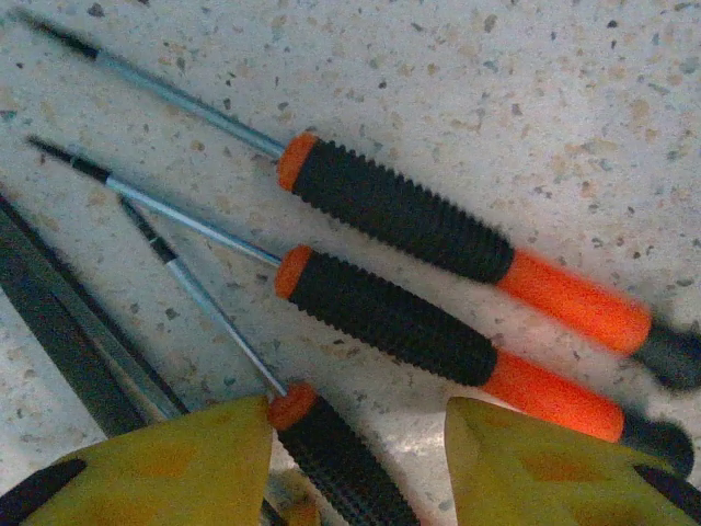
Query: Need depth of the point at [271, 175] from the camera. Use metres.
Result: The camera is 0.085 meters from the point at [271, 175].
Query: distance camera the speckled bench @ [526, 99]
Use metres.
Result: Roughly 0.086 meters from the viewpoint.
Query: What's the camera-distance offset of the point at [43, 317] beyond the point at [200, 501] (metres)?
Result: Depth difference is 0.031 meters.
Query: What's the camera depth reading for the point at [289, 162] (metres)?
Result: Depth: 0.076 meters.
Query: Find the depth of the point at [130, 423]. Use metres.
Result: About 0.091 meters from the camera.
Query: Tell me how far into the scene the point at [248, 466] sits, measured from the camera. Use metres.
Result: Approximately 0.077 meters.
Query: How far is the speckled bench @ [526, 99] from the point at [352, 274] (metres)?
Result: It comes to 0.050 meters.
